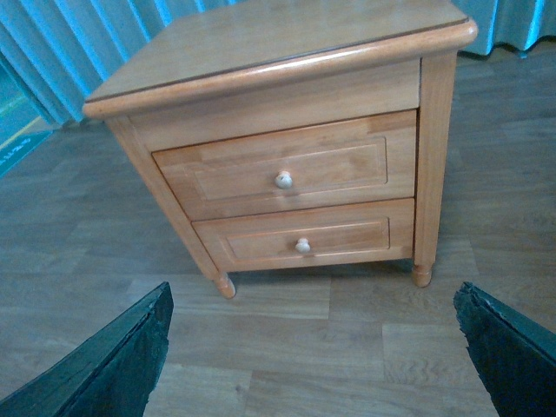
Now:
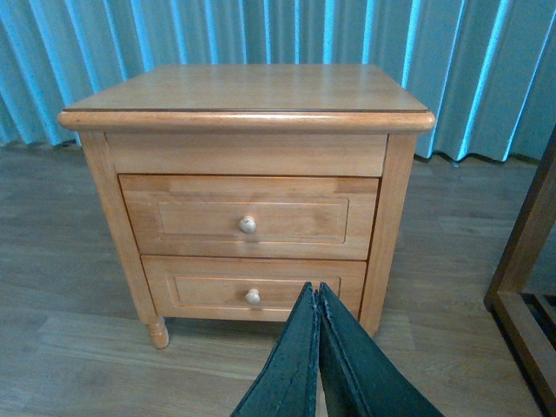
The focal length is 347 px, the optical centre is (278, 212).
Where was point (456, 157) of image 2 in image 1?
[524, 46]
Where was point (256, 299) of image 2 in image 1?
[307, 247]
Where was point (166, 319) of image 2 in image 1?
[228, 273]
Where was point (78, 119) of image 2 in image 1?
[100, 109]
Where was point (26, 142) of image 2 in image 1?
[78, 120]
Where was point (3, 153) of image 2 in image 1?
[62, 135]
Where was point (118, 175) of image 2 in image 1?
[151, 153]
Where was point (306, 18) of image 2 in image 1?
out of view
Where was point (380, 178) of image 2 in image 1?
[417, 109]
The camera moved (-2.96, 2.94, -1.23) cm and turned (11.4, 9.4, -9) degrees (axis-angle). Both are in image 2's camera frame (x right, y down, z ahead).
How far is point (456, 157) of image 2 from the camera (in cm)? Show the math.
In image 1: (524, 46)
Lens distortion: small
With the camera's turn undone = (524, 46) rotated by (-11.4, -9.4, 9) degrees = (450, 165)
Shift in y = 165 − 157 = 8 px, too small to triangulate
Depth by eye ≈ 145.2 cm
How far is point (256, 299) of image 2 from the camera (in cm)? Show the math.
In image 1: (307, 247)
Lens distortion: small
With the camera's turn undone = (307, 247) rotated by (-11.4, -9.4, 9) degrees = (238, 319)
Shift in y = 319 − 299 = 20 px
Pixels from centre = 319 − 212 = 107 px
Depth = (focal length × move down − pixels from centre × move ahead) ÷ shift = (347 × 2.94 − 107 × (-1.23)) ÷ 20 = (1020.18 − (-131.61)) ÷ 20 = 1151.79 ÷ 20 = 57.6 cm
